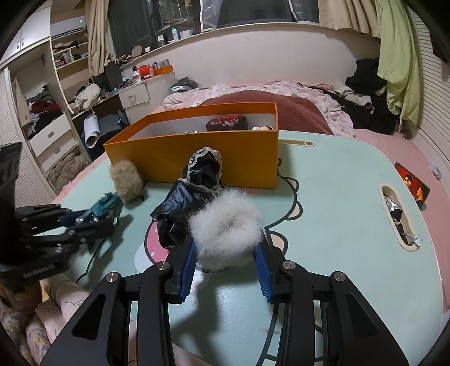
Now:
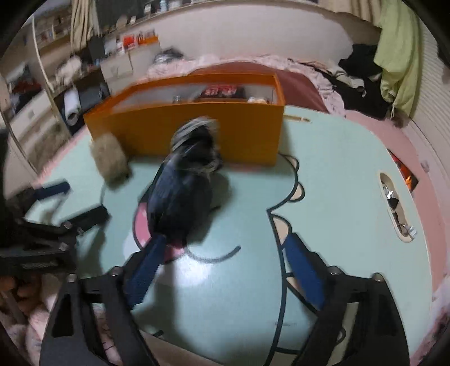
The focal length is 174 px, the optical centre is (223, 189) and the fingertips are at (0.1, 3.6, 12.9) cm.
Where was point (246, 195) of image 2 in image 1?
[246, 214]
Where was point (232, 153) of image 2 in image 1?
[235, 177]
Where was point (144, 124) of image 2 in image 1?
[158, 151]
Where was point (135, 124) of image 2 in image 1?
[150, 151]
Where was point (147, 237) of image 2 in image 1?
[158, 249]
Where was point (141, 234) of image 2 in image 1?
[153, 247]
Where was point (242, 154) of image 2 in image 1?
[244, 178]
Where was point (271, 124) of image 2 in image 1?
[269, 149]
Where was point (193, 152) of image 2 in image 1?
[197, 175]
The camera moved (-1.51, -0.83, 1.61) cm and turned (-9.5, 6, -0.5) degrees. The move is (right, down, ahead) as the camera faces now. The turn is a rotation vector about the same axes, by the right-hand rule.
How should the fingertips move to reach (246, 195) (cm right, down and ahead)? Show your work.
Match in image 1: (246, 214)
Lens distortion: small
With the camera's turn undone = (246, 214) rotated by (9.5, -6, 0.5) degrees = (227, 185)
Parallax in x = 227 - 246 = -19 px
Pixels from centre = 227 - 223 = 4 px
Depth = (focal length · move right - pixels from centre · move ahead) / parallax = (174 · (-1.51) - 4 · 1.61) / (-19) = (-262.74 - 6.44) / (-19) = -269.18 / (-19) = 14.2 cm
Right of the camera = (x - centre x) · depth / focal length = (246 - 223) · 14.2 / 174 = 1.9 cm
Down from the camera = (y - centre y) · depth / focal length = (195 - 189) · 14.2 / 174 = 0.5 cm
Offset = (right, down, depth) - fingertips = (1.9, 0.5, 14.2) - (0.1, 3.6, 12.9) = (1.8, -3.1, 1.3) cm
Would the fingertips close on that exact spot? no
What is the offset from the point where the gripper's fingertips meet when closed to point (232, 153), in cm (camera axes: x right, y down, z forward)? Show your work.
Match in image 1: (235, 177)
Lens distortion: small
With the camera's turn undone = (235, 177) rotated by (9.5, -6, 0.5) degrees = (217, 147)
Parallax in x = 217 - 232 = -15 px
Pixels from centre = 217 - 223 = -6 px
Depth = (focal length · move right - pixels from centre · move ahead) / parallax = (174 · (-1.51) - (-6) · 1.61) / (-15) = (-262.74 - (-9.66)) / (-15) = -253.08 / (-15) = 16.9 cm
Right of the camera = (x - centre x) · depth / focal length = (232 - 223) · 16.9 / 174 = 0.9 cm
Down from the camera = (y - centre y) · depth / focal length = (153 - 189) · 16.9 / 174 = -3.5 cm
Offset = (right, down, depth) - fingertips = (0.9, -3.5, 16.9) - (0.1, 3.6, 12.9) = (0.8, -7.1, 4.0) cm
Would the fingertips close on that exact spot? no
